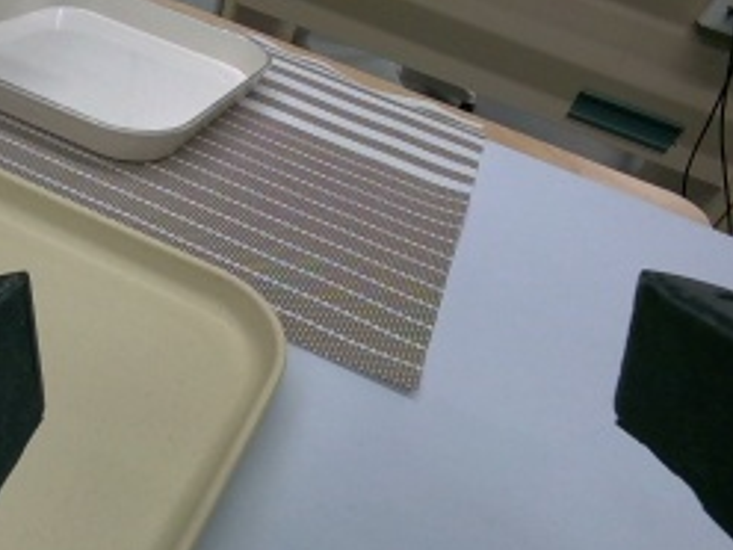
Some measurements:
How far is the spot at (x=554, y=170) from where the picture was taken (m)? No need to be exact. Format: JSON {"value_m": 0.40}
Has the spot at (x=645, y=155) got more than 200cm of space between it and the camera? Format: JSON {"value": false}
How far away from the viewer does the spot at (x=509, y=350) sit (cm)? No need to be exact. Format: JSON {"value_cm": 25}
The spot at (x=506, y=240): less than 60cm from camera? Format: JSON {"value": true}
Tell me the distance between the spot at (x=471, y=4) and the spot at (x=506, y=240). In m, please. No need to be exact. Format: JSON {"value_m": 1.15}
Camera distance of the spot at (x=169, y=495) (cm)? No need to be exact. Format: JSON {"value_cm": 15}
